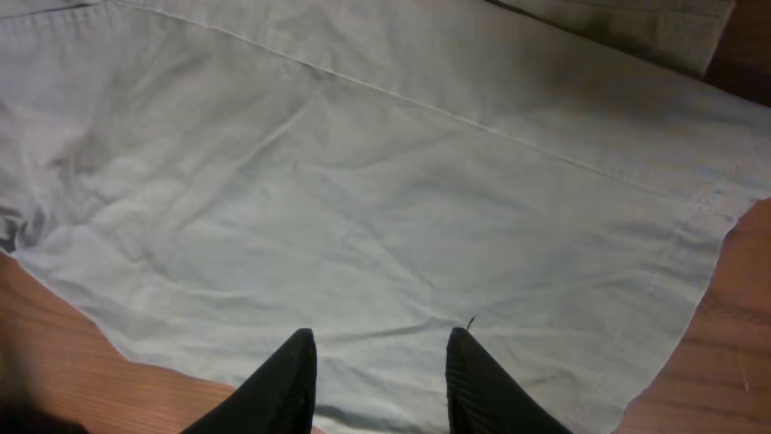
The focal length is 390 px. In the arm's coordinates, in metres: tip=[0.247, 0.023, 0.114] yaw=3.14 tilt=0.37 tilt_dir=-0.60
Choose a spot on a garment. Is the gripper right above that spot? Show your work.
Garment: pixel (370, 170)
Going straight down, the gripper lands at: (454, 230)
Error right in the image ≈ -0.048 m
Error up in the image ≈ 0.031 m
Image right, in the arm's axes = (cos(yaw), sin(yaw)) = (cos(3.14), sin(3.14)) = (-1.000, 0.002)
Image up, in the arm's axes = (-sin(yaw), cos(yaw)) = (-0.002, -1.000)
Move = error right · image right + error up · image up = -0.048 · (-1.000, 0.002) + 0.031 · (-0.002, -1.000) = (0.048, -0.031) m
Goal = tip + move = (0.247, 0.023) + (0.048, -0.031) = (0.295, -0.008) m
Length of the move = √(0.048² + (-0.031)²) = 0.057 m
Lined up (within 0.02 m)? 0.057 ≥ 0.02, so no
